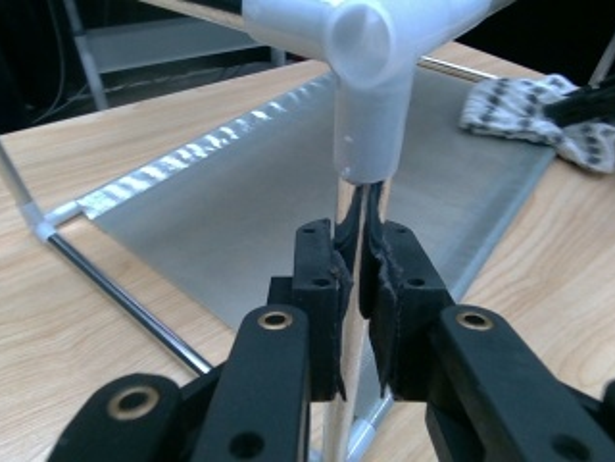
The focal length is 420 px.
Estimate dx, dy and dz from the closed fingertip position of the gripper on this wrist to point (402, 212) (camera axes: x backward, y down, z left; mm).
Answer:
(-207, -21, -62)

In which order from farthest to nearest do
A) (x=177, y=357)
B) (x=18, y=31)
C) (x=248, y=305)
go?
(x=18, y=31), (x=248, y=305), (x=177, y=357)

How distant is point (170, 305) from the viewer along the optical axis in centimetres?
25.3

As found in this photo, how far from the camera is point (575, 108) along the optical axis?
1.207 feet

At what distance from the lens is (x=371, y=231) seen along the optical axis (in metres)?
0.091

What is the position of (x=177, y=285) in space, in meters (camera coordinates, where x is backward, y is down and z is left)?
(-0.263, 0.035, 0.082)

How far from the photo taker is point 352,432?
19.4 cm

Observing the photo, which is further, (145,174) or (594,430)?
(145,174)

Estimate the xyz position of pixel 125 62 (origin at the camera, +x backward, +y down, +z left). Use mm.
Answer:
(-1506, -613, 661)

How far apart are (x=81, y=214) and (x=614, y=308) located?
370 mm

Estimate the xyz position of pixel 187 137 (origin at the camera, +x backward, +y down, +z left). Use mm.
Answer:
(-398, -89, 115)

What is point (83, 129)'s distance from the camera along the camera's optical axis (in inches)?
15.88

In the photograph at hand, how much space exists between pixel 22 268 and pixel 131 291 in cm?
7.9

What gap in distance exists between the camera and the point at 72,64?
4.989ft

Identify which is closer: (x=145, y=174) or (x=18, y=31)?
(x=145, y=174)

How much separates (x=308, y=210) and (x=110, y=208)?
0.151 m

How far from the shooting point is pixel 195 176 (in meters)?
0.349

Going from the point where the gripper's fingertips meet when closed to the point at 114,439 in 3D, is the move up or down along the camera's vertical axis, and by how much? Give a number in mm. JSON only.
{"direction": "down", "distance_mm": 19}

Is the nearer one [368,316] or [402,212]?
[368,316]

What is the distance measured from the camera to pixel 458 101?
0.470 metres

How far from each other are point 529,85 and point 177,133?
36.2 cm

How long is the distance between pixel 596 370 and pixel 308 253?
0.718 ft

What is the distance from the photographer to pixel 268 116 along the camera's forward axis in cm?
43.0

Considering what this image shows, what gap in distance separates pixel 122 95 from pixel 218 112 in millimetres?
1603

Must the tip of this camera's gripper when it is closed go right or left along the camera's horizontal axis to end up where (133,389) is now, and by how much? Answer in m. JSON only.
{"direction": "left", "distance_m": 0.035}

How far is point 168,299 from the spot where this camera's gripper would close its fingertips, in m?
0.177

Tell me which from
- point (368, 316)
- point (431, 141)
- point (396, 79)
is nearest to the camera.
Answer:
point (396, 79)
